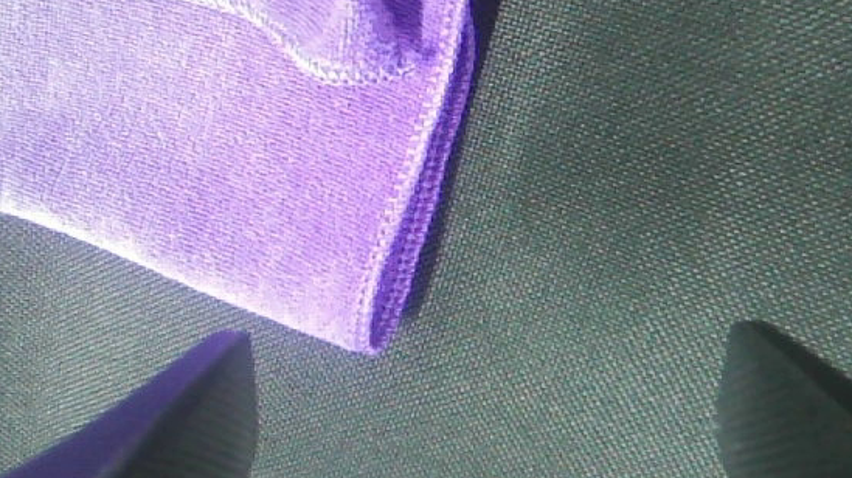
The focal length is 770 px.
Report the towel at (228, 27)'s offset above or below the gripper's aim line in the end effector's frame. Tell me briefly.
It's 41 millimetres up.

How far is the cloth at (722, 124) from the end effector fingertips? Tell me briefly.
Roughly 89 millimetres.

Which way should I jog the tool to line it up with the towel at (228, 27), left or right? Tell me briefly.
Should be left.

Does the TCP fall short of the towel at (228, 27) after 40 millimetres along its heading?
Yes.

